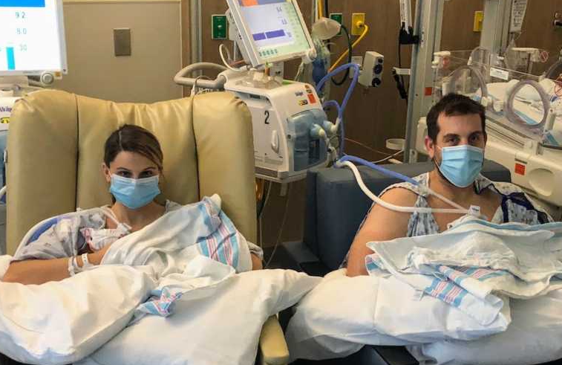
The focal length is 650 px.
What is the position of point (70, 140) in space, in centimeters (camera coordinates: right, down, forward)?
(-61, -12, 191)

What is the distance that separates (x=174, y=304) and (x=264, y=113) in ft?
3.53

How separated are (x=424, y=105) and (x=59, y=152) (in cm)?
158

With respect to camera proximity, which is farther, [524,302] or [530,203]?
[530,203]

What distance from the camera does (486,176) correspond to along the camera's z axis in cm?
215

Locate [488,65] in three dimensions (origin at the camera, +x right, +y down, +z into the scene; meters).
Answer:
(0.87, -0.49, 2.74)

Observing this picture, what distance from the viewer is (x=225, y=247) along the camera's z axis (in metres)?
1.80

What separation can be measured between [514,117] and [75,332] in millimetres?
1766

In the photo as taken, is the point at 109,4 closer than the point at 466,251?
No

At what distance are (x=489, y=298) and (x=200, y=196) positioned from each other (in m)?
0.91

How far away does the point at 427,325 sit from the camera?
1.49m

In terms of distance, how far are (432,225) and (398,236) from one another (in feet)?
0.34

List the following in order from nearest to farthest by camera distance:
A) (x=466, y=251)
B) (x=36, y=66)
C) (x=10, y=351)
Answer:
1. (x=10, y=351)
2. (x=466, y=251)
3. (x=36, y=66)

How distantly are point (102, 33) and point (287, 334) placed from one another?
1867mm

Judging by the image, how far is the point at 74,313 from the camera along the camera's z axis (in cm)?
142

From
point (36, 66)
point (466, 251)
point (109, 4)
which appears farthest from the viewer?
point (109, 4)

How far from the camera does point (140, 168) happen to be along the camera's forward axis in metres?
1.79

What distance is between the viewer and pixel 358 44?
11.2ft

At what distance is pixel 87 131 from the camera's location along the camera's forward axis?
1.93 meters

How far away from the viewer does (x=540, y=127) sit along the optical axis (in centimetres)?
229

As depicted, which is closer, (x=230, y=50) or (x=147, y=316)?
(x=147, y=316)

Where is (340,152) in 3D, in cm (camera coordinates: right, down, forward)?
(26, -13, 281)

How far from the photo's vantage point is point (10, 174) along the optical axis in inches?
72.3
